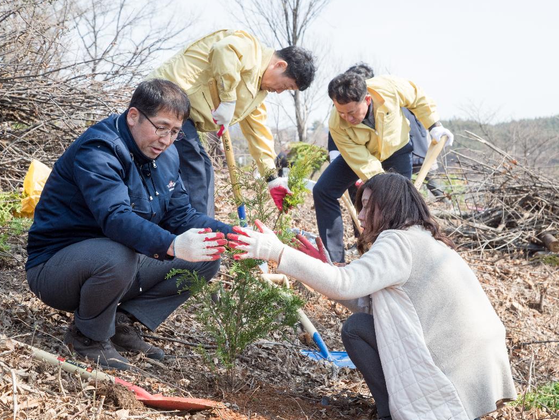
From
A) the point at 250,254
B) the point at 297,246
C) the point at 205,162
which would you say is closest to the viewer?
the point at 250,254

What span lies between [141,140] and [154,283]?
0.83m

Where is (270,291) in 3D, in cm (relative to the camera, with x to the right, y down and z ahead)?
(-4, 38, 260)

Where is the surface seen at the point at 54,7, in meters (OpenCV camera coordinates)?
(-3.66, -3.28, 9.16)

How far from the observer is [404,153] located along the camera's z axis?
5.11 meters

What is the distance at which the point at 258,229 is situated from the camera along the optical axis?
261 centimetres

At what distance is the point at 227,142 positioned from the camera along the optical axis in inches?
174

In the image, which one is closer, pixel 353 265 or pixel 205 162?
pixel 353 265

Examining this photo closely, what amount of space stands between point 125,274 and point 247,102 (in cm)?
203

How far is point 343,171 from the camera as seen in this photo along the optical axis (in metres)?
5.04

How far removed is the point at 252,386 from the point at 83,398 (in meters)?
0.97

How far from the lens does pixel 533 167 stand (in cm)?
766

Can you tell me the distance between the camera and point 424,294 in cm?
247

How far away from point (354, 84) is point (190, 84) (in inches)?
49.1

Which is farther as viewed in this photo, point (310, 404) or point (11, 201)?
point (11, 201)

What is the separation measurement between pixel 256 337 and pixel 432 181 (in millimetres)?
5949

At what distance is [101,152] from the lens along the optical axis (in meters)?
2.56

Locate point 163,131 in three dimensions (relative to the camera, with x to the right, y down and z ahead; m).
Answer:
(-0.55, -0.37, 2.65)

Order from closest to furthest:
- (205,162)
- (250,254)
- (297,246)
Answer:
(250,254) → (297,246) → (205,162)

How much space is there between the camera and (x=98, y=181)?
2485mm

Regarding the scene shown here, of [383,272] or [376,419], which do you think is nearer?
[383,272]

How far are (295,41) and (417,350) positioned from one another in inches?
438

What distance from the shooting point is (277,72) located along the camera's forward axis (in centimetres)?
416
